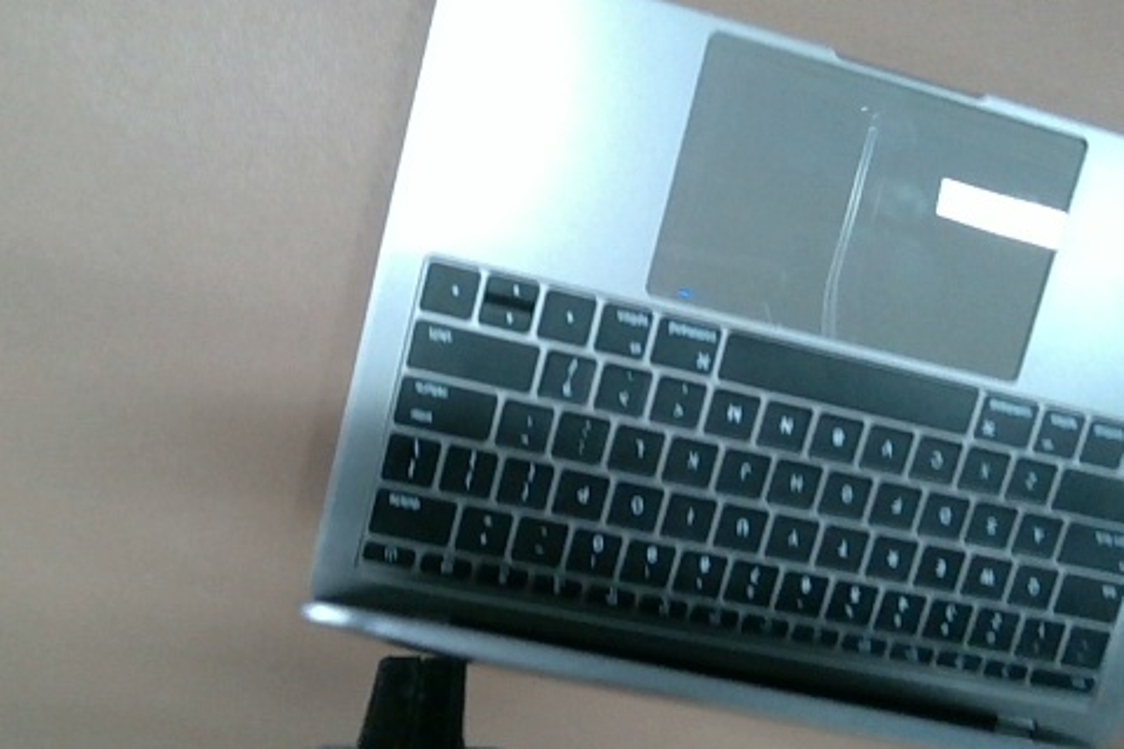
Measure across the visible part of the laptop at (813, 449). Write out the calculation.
True size ≈ 21.7 cm
Opposite edges: (760, 709), (891, 74)
Size in the image = √((891 − 760)² + (709 − 74)²) = 648 px
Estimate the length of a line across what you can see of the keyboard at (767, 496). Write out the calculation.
True size ≈ 10.5 cm
Opposite edges: (733, 644), (803, 347)
Size in the image = √((803 − 733)² + (644 − 347)²) = 305 px
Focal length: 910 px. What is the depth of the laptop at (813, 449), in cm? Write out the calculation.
Depth = focal length × true size ÷ size in the image = 910 × 21.7 ÷ 648 = 30.5 cm
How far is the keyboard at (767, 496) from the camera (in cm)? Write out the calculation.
Depth = focal length × true size ÷ size in the image = 910 × 10.5 ÷ 305 = 31.3 cm
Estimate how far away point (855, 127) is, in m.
0.290
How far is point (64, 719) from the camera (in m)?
0.298
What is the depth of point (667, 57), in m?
0.280
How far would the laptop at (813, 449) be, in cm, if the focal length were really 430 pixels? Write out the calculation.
Depth = focal length × true size ÷ size in the image = 430 × 21.7 ÷ 648 = 14.4 cm
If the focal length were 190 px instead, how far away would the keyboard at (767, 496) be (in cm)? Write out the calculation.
Depth = focal length × true size ÷ size in the image = 190 × 10.5 ÷ 305 = 6.5 cm
